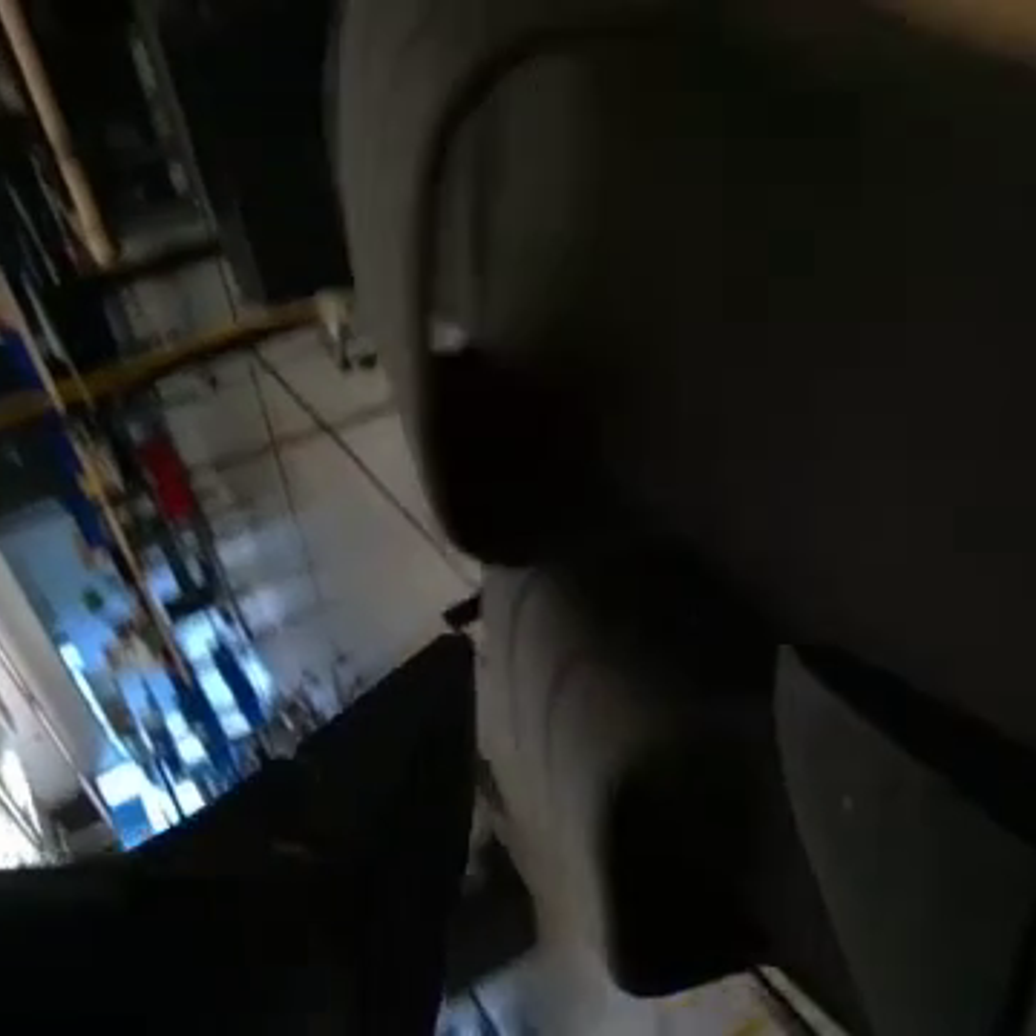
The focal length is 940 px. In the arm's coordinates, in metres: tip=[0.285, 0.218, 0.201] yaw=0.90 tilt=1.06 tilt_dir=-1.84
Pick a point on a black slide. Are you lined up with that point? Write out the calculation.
Black slide: at (916, 375)
Where the gripper would land, going straight down: (841, 583)
Offset right in the picture ≈ -0.002 m
Offset up in the picture ≈ 0.029 m
Picture right, in the arm's axes = (cos(yaw), sin(yaw)) = (cos(0.90), sin(0.90)) = (0.622, 0.783)
Picture up, in the arm's axes = (-sin(yaw), cos(yaw)) = (-0.783, 0.622)
Move = offset right × picture right + offset up × picture up = -0.002 × (0.622, 0.783) + 0.029 × (-0.783, 0.622) = (-0.024, 0.016) m
Goal = tip + move = (0.285, 0.218) + (-0.024, 0.016) = (0.261, 0.234) m
Distance to move = √((-0.024)² + 0.016²) = 0.029 m
Lined up (within 0.02 m)? 0.029 ≥ 0.02, so no
